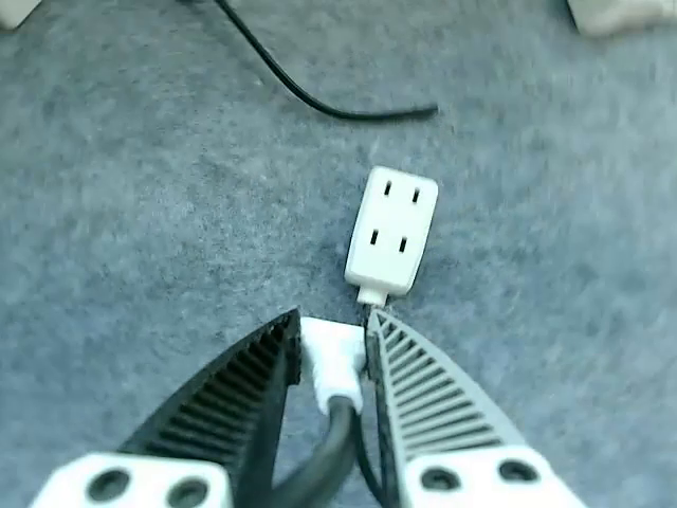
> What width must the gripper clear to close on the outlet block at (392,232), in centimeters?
approx. 3.0 cm
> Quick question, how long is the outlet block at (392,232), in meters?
approx. 0.058 m
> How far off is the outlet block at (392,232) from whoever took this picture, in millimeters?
approx. 196 mm
